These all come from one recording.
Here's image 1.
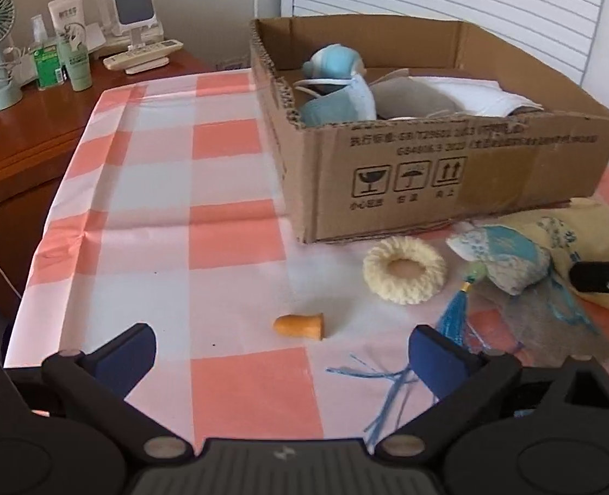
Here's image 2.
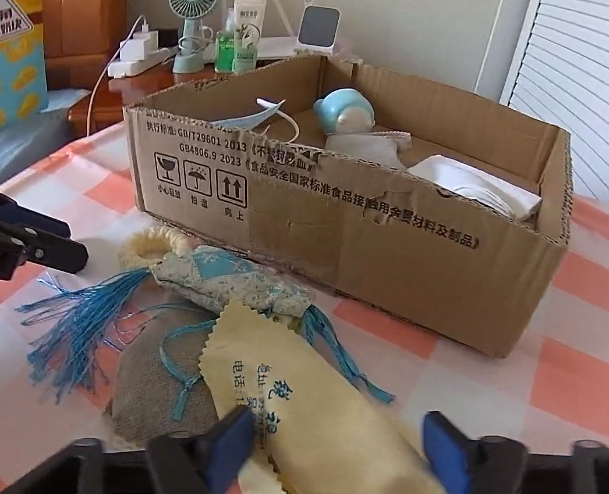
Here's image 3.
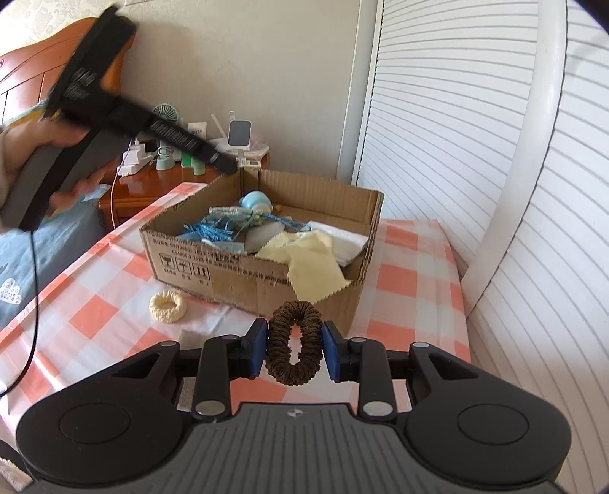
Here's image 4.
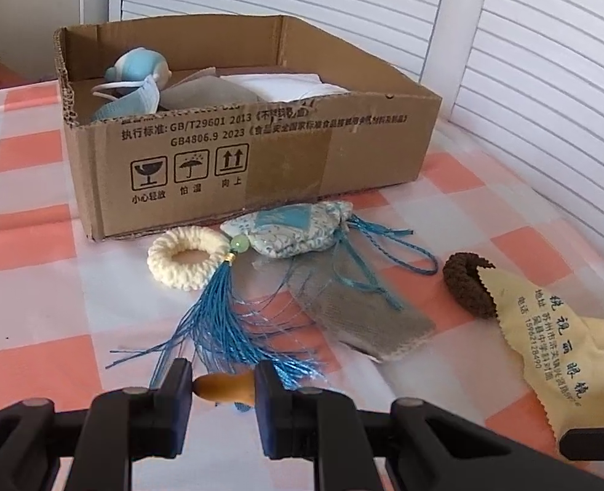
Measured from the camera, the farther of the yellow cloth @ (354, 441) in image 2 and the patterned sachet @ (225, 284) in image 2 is the patterned sachet.
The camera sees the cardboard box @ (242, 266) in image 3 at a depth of 26.5 centimeters.
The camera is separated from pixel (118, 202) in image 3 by 62.5 centimeters.
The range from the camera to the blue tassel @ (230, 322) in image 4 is 21.9 centimeters.
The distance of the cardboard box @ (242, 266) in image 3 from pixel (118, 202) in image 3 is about 57.2 centimeters.
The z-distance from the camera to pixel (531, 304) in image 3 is 24.9 centimeters.
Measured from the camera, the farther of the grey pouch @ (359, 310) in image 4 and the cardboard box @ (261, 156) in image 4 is the cardboard box.
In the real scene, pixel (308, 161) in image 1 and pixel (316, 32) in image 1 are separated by 25.1 centimeters, point to point.
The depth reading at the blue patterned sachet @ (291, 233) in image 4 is 23.9 centimeters.
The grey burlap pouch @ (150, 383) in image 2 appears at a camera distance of 15.9 centimeters.
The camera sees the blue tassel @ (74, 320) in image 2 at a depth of 20.4 centimeters.
